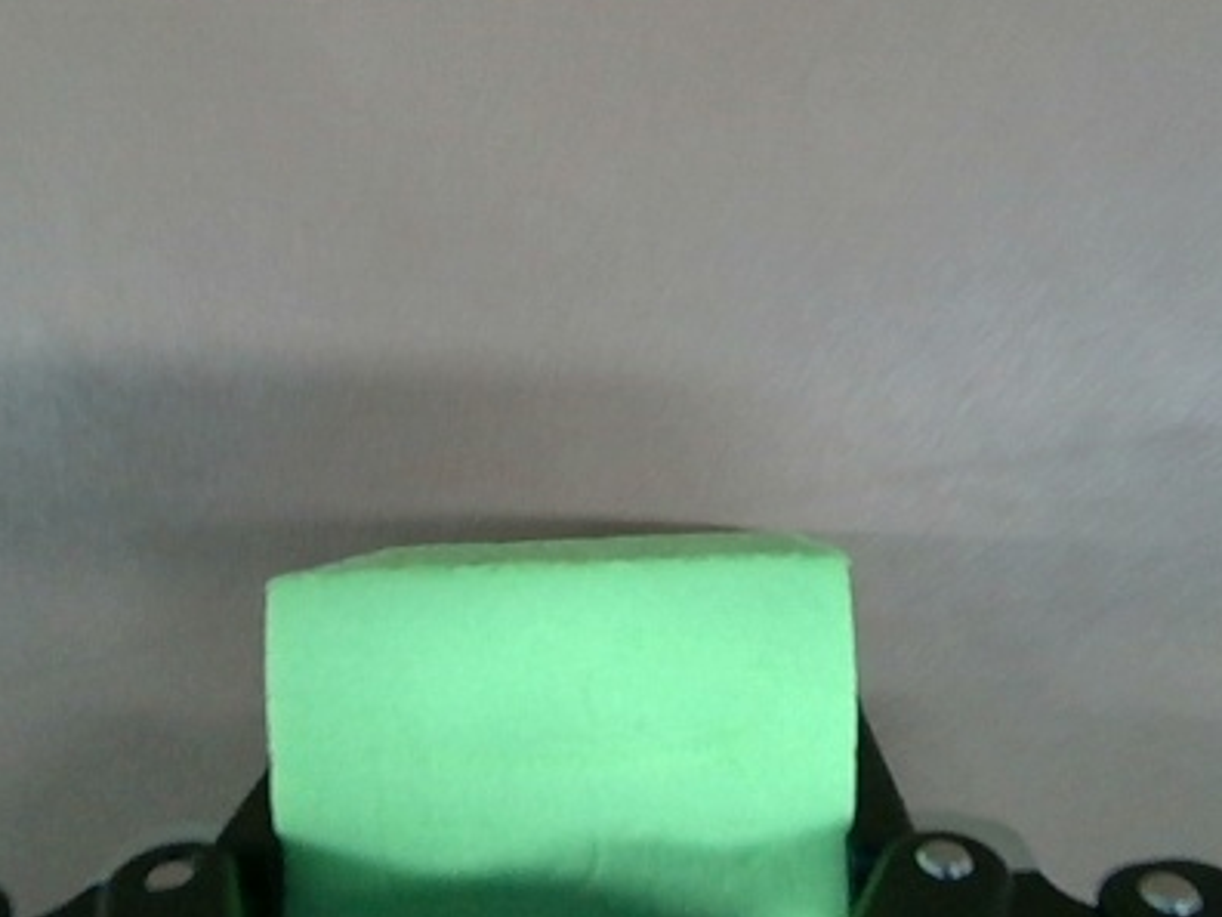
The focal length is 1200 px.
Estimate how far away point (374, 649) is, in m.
0.12
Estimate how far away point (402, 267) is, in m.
0.20
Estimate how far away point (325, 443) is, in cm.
19.3
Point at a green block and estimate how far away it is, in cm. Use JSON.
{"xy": [560, 761], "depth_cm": 11.9}
